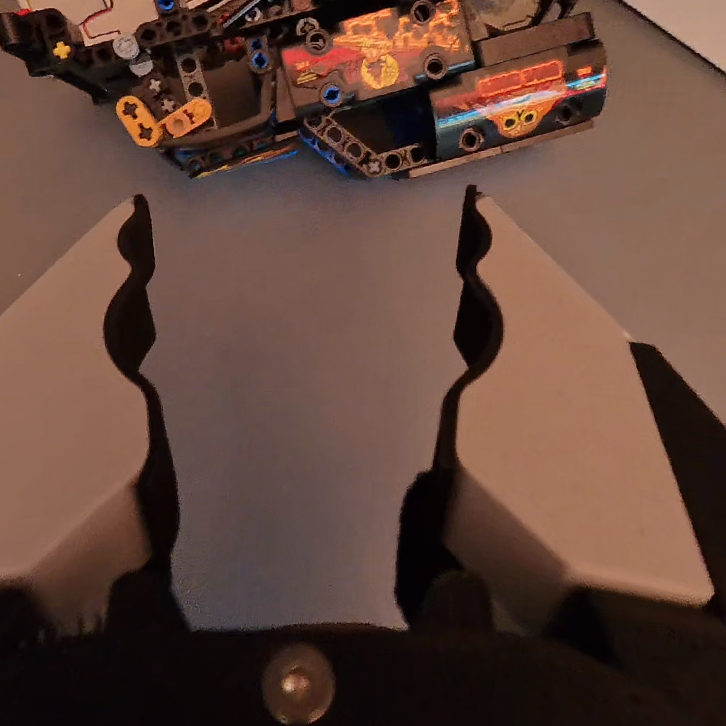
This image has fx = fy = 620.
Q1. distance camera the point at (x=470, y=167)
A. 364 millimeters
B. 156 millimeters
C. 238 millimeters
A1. C.

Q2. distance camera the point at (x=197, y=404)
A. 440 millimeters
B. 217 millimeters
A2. B.

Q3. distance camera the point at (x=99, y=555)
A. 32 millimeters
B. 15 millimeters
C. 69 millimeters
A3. C.

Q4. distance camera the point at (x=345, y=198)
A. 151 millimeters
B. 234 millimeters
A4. B.

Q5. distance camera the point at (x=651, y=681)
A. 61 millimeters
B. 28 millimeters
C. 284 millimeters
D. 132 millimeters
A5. A.

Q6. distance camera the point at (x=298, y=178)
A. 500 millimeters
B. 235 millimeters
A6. B.

